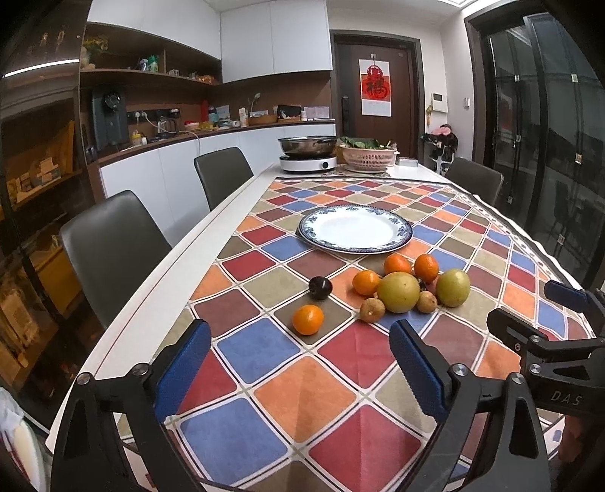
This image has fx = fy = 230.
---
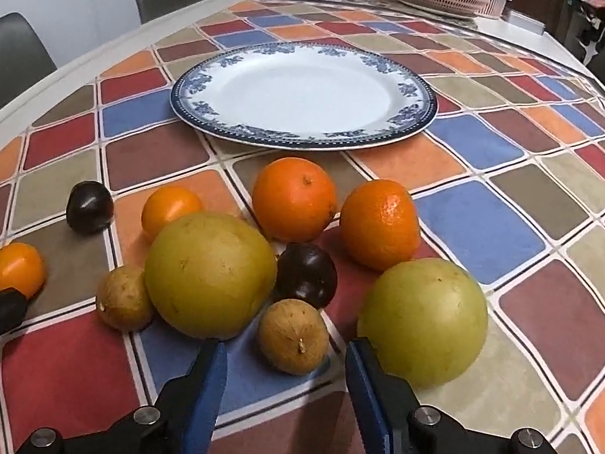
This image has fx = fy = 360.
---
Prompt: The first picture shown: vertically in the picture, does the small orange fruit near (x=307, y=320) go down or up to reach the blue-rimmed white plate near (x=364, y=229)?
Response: up

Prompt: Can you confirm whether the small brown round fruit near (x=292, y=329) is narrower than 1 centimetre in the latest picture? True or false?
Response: false

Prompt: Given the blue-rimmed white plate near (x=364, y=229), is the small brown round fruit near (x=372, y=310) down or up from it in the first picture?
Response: down

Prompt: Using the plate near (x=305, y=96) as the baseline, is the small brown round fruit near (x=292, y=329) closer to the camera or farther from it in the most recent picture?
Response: closer

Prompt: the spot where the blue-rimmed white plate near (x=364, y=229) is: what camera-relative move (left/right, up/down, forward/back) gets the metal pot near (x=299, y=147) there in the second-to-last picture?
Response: 12.7 centimetres to the right, 39.0 centimetres down, 43.4 centimetres back

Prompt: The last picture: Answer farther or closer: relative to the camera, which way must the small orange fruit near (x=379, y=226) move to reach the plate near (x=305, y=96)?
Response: farther

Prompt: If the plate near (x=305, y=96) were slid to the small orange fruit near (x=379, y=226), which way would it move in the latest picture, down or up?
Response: down

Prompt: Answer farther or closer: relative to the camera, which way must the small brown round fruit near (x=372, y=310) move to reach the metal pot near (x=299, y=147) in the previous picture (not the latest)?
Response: farther

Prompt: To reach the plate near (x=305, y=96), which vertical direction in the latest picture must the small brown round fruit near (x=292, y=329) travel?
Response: up

